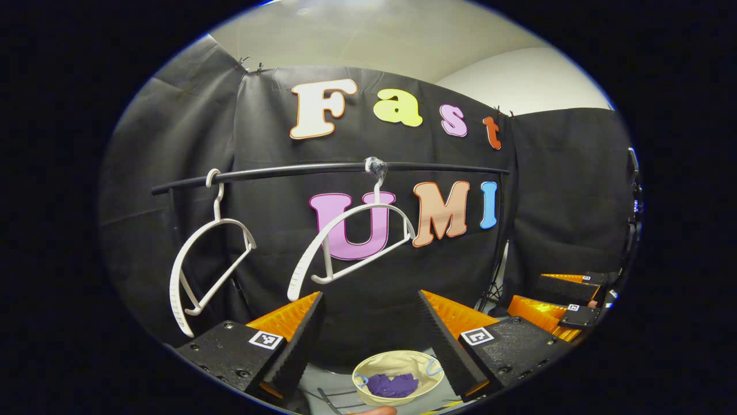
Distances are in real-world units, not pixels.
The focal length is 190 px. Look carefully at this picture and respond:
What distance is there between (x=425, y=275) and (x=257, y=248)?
0.685 meters

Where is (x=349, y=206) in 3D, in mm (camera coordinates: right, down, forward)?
(-65, -16, 652)

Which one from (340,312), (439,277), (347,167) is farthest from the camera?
(439,277)

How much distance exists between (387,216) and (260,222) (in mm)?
458

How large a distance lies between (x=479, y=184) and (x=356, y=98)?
0.725 meters

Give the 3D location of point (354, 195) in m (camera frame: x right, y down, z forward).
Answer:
(-0.044, -0.060, 0.652)

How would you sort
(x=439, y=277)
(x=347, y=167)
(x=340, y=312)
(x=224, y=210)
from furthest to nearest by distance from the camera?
(x=439, y=277)
(x=340, y=312)
(x=224, y=210)
(x=347, y=167)

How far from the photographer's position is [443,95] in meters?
0.745

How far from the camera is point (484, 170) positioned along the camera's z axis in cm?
40.0

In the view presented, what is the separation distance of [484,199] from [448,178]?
25.9 cm

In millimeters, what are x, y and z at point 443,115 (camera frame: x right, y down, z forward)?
(369, -526, 733)

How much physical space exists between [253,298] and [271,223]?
0.349 metres

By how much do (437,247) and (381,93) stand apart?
810 millimetres

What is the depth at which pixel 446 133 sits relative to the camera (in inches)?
29.05

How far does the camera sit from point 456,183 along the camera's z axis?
732 millimetres

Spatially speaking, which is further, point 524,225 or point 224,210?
point 524,225

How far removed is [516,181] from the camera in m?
0.767

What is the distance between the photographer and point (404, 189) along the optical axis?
68.1cm

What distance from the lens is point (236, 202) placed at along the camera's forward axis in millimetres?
514

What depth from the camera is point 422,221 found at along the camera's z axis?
27.55 inches

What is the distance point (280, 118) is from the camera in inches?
22.28

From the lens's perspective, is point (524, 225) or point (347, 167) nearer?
point (347, 167)

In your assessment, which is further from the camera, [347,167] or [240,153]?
[240,153]
